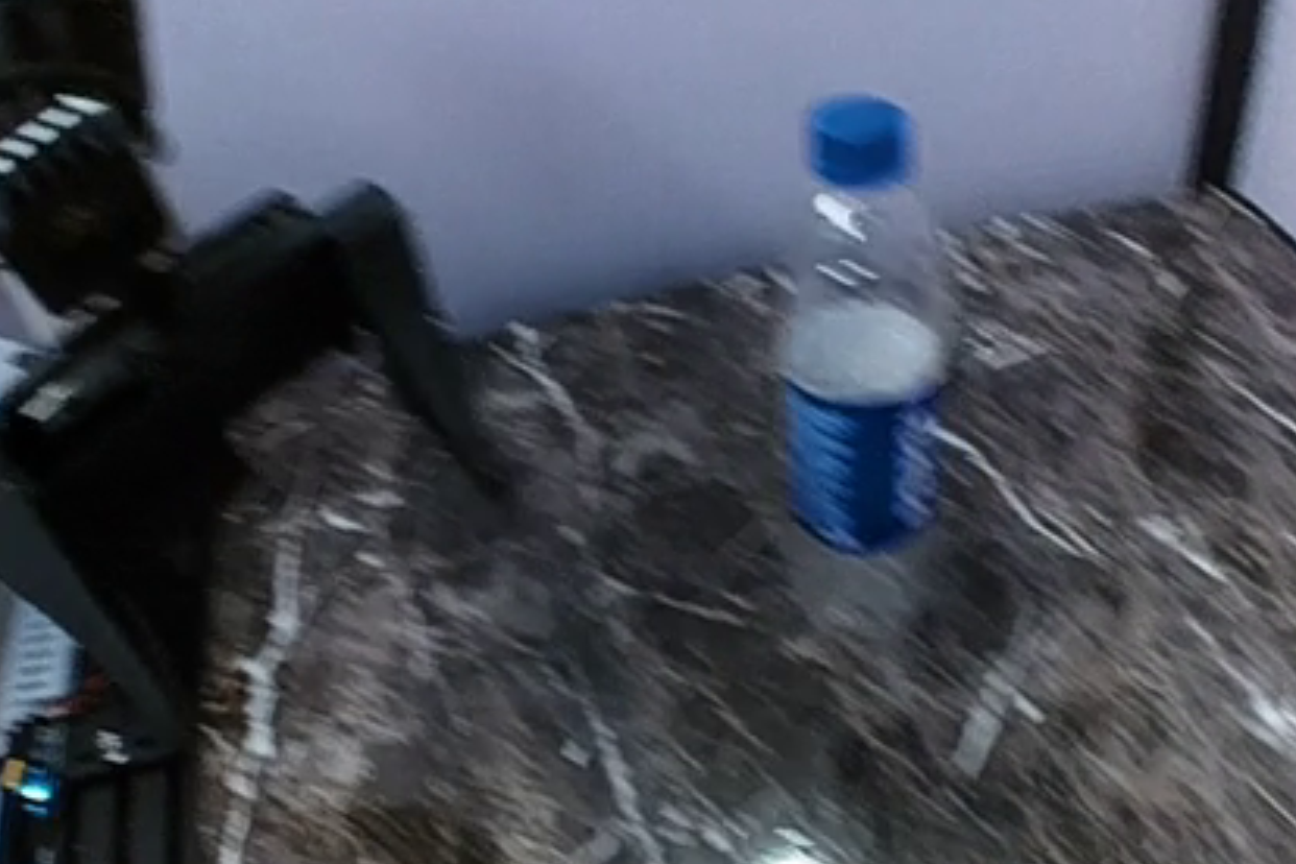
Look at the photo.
In the sentence 'the bottle near (868, 333) is ___ than the blue cap near (856, 129)', which word makes the sentence false, smaller or bigger?
Answer:
smaller
To drag the bottle near (868, 333) toward the middle of the image, which side of it do you hold, right or left?
Answer:
left
To slip past the bottle near (868, 333) without contact, should the gripper travel along the left or right part of the frame?
Answer:
left
When handing tools across in bottom-to-top image order, which of the bottle near (868, 333) or the blue cap near (856, 129) passes over last?
Answer:
the blue cap
If the photo is trimmed a little at a time from the bottom, which of the bottle near (868, 333) or the blue cap near (856, 129) gets cut off first?
Answer:
the bottle
If the image were cropped to keep only x < width / 2, would the blue cap near (856, 129) be cut out?
Answer:
yes
